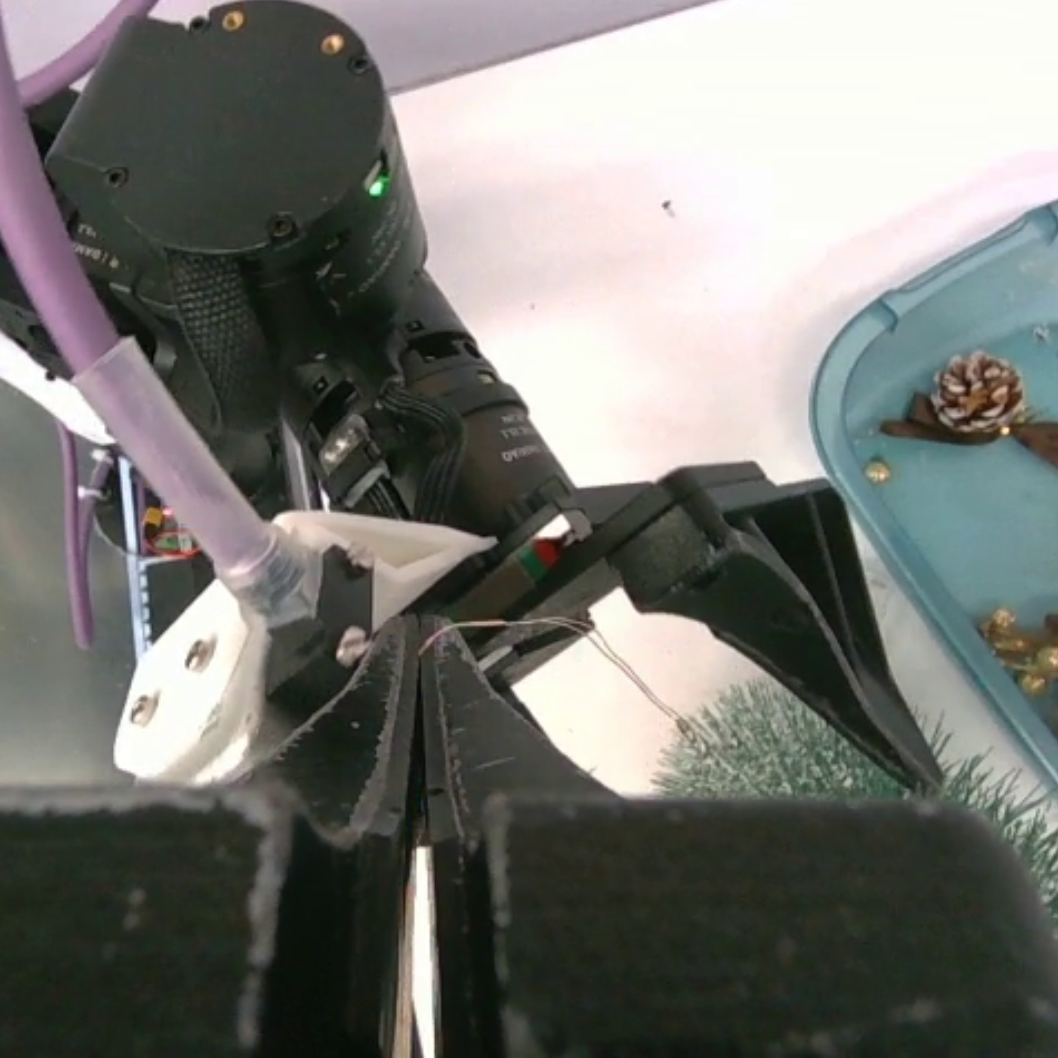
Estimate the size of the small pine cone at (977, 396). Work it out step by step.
Physical span ≈ 4.4 cm
Edge pixels: (977, 353), (977, 430)
Apparent span = 430 - 353 = 77 px
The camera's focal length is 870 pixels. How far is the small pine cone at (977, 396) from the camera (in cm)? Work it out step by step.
Depth = focal length · physical span / apparent span = 870 · 4.4 / 77 = 49.7 cm
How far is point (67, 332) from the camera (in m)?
0.115
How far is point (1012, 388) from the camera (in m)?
0.479
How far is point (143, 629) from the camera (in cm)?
56.8
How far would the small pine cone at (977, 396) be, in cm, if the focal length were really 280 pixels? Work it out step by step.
Depth = focal length · physical span / apparent span = 280 · 4.4 / 77 = 16.0 cm
